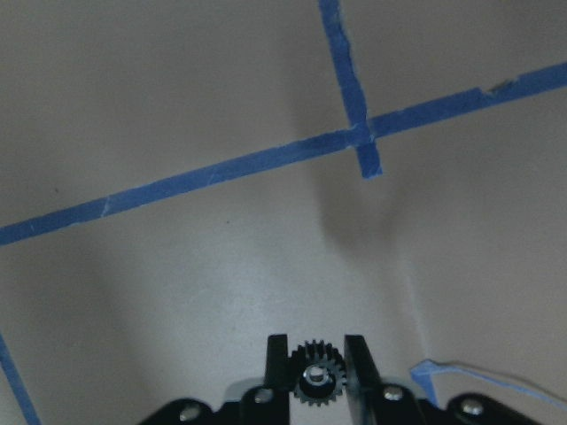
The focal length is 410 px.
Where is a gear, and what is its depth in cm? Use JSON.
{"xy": [317, 363], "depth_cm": 14.7}
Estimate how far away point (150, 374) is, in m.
0.24
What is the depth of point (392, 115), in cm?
19.1
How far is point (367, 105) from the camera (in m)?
0.19
